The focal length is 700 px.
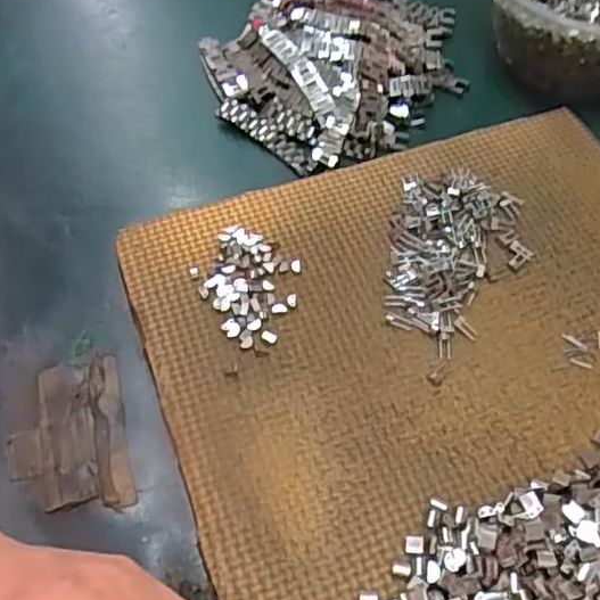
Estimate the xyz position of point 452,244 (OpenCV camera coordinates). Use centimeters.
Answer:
(7.4, -2.7, 33.4)

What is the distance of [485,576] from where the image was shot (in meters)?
0.249

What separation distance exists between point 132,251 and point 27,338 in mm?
61

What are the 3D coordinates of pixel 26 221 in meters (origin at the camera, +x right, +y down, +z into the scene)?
(-0.137, -0.040, 0.357)

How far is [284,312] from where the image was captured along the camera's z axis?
315 millimetres

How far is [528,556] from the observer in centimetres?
24.7

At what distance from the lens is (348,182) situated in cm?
36.2

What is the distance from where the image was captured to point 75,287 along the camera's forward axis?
1.110ft

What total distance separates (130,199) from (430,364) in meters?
0.180

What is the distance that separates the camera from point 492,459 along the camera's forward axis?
0.280 meters

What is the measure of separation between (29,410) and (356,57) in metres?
0.249

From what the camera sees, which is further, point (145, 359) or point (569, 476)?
point (145, 359)

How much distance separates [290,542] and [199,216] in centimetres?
16.4

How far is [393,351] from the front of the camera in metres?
0.307

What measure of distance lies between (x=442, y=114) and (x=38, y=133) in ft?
0.758

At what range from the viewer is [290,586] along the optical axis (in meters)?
0.252

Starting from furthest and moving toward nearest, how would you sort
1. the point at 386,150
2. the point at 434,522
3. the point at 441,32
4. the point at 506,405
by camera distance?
the point at 441,32
the point at 386,150
the point at 506,405
the point at 434,522

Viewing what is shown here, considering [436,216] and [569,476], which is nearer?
[569,476]

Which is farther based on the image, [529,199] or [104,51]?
[104,51]

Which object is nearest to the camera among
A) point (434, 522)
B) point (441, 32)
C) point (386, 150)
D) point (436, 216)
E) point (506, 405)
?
point (434, 522)

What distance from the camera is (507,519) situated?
0.848ft

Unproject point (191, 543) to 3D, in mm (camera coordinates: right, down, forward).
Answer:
(-41, 92, 270)

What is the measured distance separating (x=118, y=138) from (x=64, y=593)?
26.5cm
